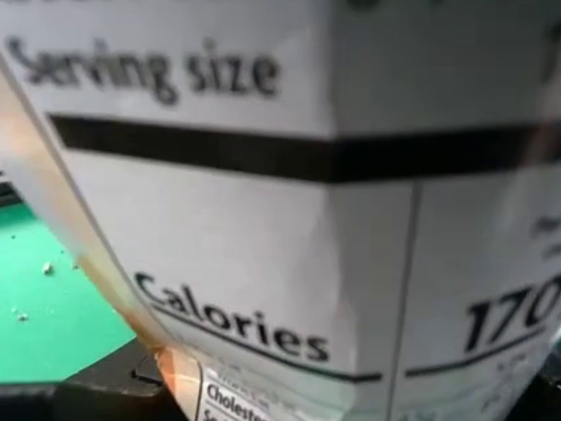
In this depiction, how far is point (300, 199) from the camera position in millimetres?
44

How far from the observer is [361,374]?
55mm

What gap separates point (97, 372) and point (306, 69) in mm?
51

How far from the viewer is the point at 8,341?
187 millimetres

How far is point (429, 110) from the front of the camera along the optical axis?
0.130 ft

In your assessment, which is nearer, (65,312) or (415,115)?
(415,115)

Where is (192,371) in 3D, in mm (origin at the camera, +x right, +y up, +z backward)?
(-13, -24, -62)

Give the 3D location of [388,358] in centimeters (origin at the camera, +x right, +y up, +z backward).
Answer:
(1.4, -1.9, -5.3)

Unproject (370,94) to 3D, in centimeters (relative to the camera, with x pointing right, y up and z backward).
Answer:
(0.8, 1.1, -3.9)

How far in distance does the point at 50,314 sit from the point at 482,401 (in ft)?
0.621

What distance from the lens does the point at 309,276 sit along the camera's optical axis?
49 mm

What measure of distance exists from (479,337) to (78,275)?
0.198 m

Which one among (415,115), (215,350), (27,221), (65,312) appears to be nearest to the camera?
(415,115)

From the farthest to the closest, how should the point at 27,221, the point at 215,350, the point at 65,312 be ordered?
the point at 27,221, the point at 65,312, the point at 215,350

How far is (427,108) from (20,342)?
20.5 cm

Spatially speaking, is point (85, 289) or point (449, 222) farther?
point (85, 289)

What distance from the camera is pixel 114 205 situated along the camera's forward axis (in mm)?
53

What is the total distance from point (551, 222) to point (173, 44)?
1.69 inches

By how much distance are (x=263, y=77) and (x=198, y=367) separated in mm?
44

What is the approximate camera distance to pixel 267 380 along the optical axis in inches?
2.39

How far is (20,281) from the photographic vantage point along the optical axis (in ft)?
0.689

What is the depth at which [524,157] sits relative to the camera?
0.136 ft
